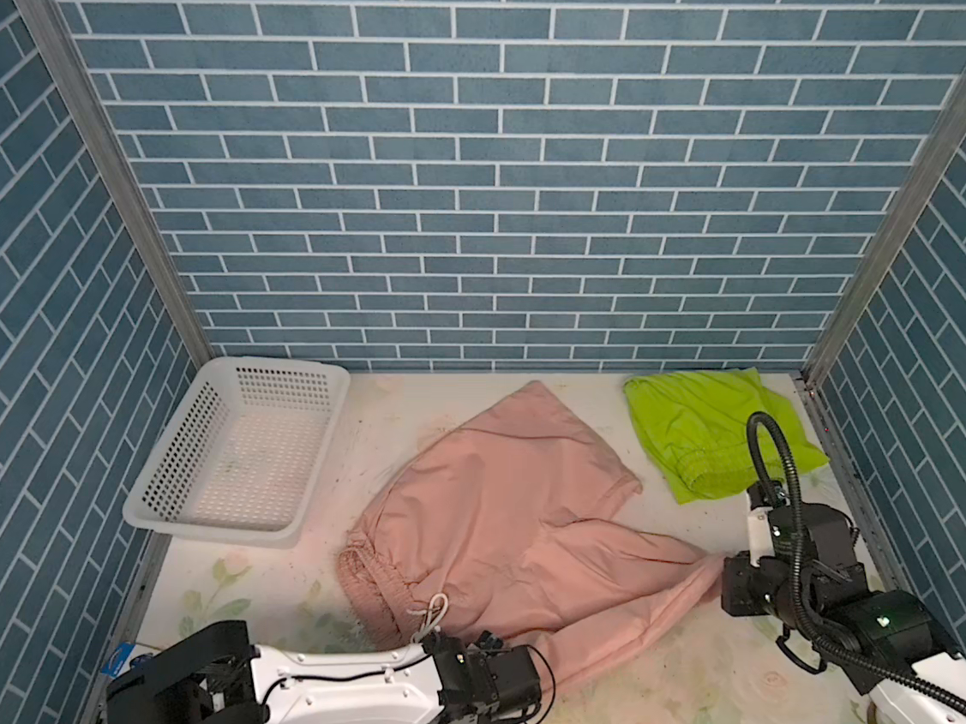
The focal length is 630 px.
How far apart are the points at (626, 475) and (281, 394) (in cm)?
63.5
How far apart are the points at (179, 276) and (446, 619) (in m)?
0.759
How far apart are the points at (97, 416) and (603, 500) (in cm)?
77.9
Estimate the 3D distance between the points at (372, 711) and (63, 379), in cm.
64.1
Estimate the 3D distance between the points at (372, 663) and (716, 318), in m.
0.925
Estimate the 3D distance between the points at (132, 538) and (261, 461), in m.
0.231
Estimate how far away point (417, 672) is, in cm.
56.1
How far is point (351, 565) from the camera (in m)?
0.967
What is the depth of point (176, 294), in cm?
111.4
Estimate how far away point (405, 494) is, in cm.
104.1
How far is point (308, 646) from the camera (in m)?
0.901
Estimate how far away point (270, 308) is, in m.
1.171
